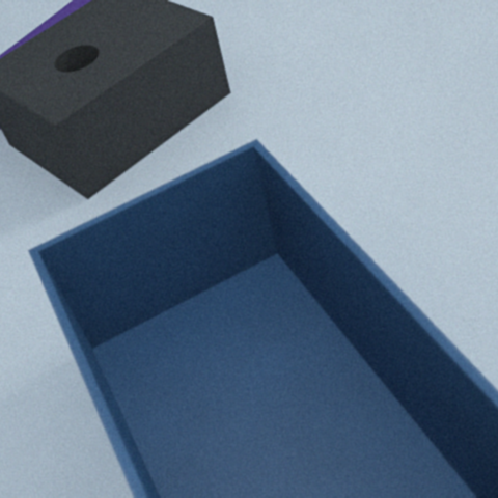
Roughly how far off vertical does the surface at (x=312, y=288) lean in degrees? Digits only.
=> 2
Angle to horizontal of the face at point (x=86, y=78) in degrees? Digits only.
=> 0
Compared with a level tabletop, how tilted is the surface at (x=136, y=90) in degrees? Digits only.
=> 90
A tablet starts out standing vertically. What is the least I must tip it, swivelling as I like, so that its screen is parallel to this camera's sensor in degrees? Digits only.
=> 46
